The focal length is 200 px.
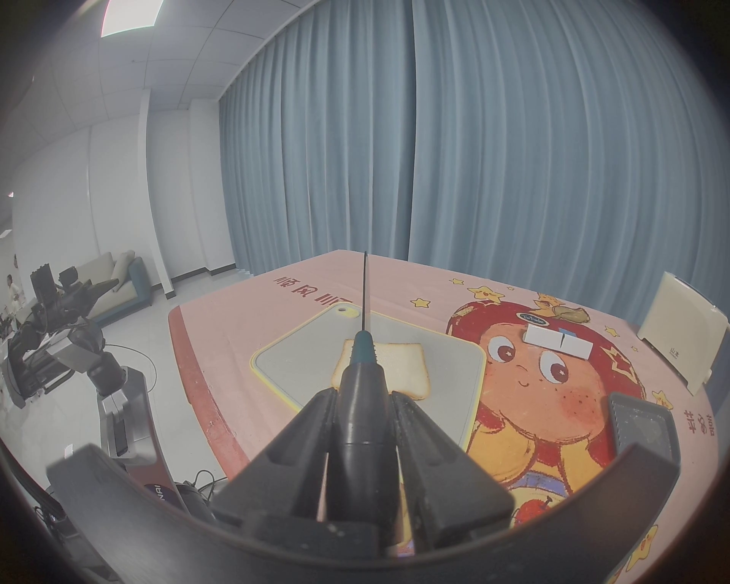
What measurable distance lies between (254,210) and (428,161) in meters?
1.961

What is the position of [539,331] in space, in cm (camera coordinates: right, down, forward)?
(26.0, 5.9, 23.1)

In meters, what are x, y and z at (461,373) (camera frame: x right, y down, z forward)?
(0.112, 0.094, 0.205)

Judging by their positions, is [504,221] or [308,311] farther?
[504,221]

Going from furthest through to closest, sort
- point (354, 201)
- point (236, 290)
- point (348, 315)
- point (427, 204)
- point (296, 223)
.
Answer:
point (296, 223) → point (354, 201) → point (427, 204) → point (236, 290) → point (348, 315)

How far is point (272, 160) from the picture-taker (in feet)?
4.960

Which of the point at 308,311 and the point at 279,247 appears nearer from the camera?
the point at 308,311

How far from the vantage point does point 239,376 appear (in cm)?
20.2

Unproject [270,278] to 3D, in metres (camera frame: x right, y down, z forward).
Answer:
(-0.242, -0.034, 0.483)

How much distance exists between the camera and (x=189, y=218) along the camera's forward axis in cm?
235.3

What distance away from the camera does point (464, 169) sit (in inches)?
30.29

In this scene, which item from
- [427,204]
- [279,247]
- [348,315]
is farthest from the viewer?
[279,247]

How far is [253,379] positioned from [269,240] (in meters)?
2.081

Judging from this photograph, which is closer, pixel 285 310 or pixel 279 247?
pixel 285 310

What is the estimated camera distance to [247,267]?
2.603 m

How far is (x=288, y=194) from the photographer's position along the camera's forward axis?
1.554m

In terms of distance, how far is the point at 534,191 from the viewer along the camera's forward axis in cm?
62.6

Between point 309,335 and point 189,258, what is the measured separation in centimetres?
363.0

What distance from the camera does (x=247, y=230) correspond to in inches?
88.47

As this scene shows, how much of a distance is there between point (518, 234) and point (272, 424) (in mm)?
1047

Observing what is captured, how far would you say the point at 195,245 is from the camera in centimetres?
256.2

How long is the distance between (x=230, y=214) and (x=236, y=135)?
110.9 cm

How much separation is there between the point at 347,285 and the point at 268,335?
0.209 metres
